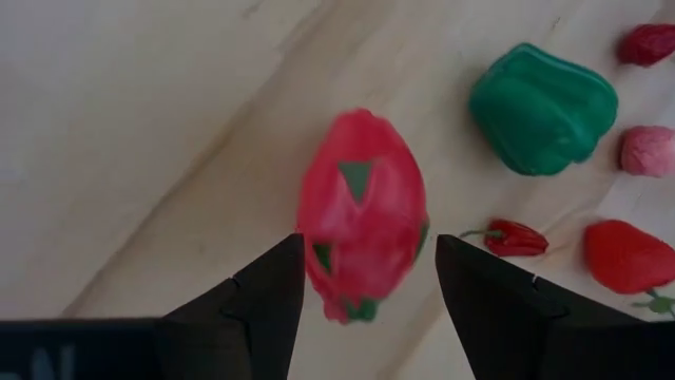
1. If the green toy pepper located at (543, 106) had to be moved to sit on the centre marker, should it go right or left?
Left.
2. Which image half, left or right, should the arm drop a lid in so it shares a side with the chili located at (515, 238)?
Right.
